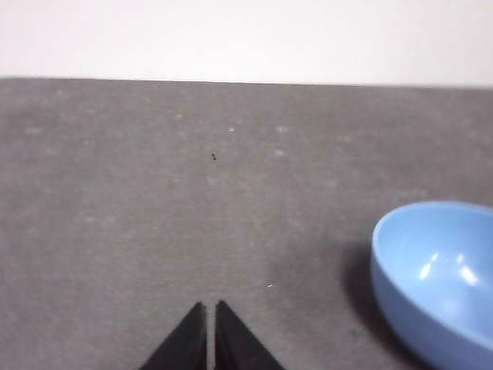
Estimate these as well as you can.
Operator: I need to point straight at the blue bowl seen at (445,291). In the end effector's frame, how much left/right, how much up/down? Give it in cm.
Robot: 15.9 centimetres right and 8.5 centimetres down
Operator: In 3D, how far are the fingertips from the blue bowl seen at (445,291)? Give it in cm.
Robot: 23.7 centimetres
